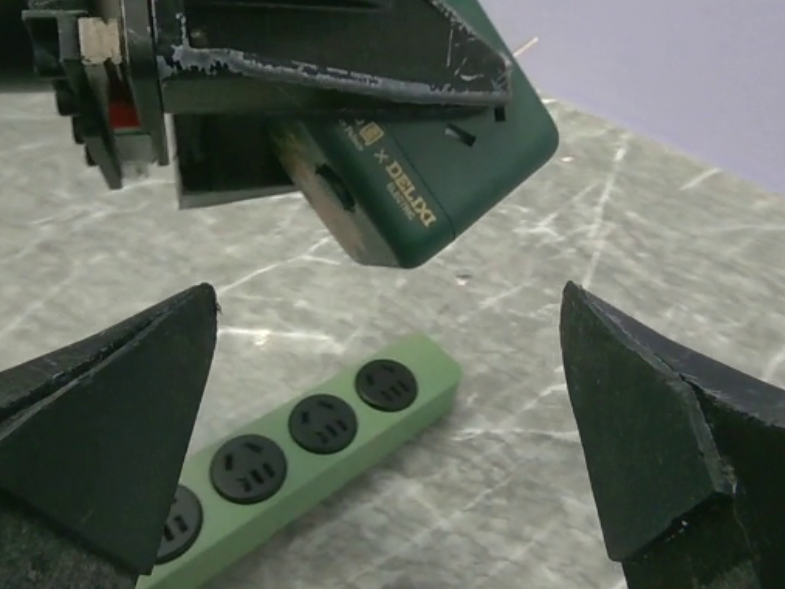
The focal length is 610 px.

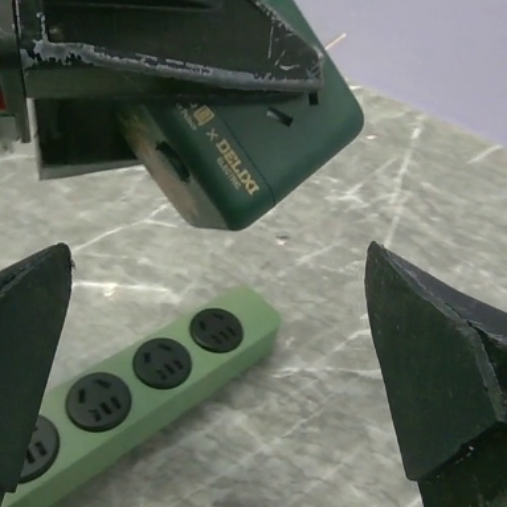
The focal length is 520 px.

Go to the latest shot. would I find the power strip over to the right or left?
left
